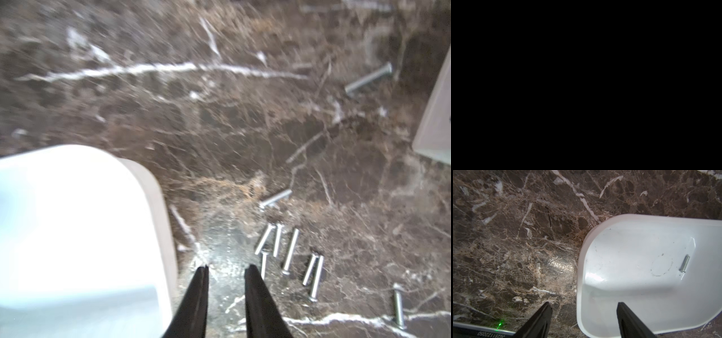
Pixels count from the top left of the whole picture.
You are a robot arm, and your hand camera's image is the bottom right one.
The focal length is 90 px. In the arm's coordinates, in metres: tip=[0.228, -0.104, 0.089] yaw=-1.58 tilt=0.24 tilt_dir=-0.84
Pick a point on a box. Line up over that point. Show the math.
Box: at (613, 242)
Going straight down, the gripper lands at: (576, 269)
Gap right in the image ~ 0.063 m
Gap up in the image ~ 0.046 m
Image right, in the arm's axes = (cos(yaw), sin(yaw)) = (cos(-1.58), sin(-1.58)) = (-0.009, -1.000)
Image up, in the arm's axes = (-sin(yaw), cos(yaw)) = (1.000, -0.009)
Move = gap right * image right + gap up * image up = 0.063 * (-0.009, -1.000) + 0.046 * (1.000, -0.009) = (0.045, -0.063) m
Goal = tip + move = (0.228, -0.104) + (0.045, -0.063) = (0.273, -0.167) m
Length of the move = sqrt(0.045**2 + (-0.063)**2) = 0.077 m
Lined up to begin with (within 0.02 m)? 0.077 >= 0.02, so no
